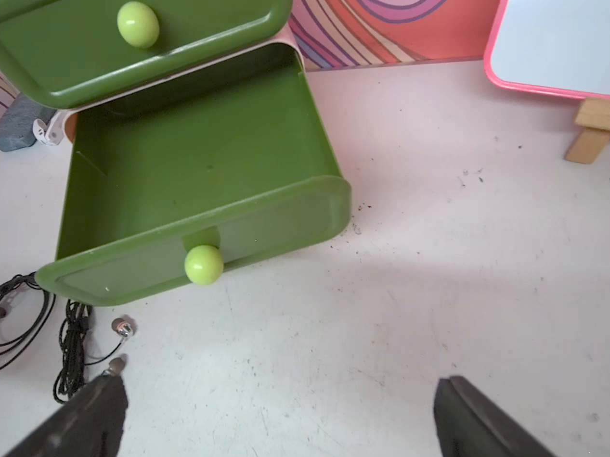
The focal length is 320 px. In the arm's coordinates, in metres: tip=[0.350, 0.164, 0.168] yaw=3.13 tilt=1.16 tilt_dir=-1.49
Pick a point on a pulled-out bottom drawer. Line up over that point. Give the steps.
Pulled-out bottom drawer: pixel (268, 227)
Spot straight below the gripper: (337, 451)
Offset right in the image: about -0.026 m
Offset up in the image: about 0.106 m
Image right, in the arm's axes = (cos(yaw), sin(yaw)) = (cos(3.13), sin(3.13)) = (-1.000, 0.012)
Image up, in the arm's axes = (-sin(yaw), cos(yaw)) = (-0.012, -1.000)
Move = offset right * image right + offset up * image up = -0.026 * (-1.000, 0.012) + 0.106 * (-0.012, -1.000) = (0.025, -0.106) m
Goal = tip + move = (0.350, 0.164) + (0.025, -0.106) = (0.375, 0.058) m
Distance to move = sqrt(0.025^2 + (-0.106)^2) = 0.109 m
Lined up already (within 0.02 m)? 0.109 >= 0.02, so no
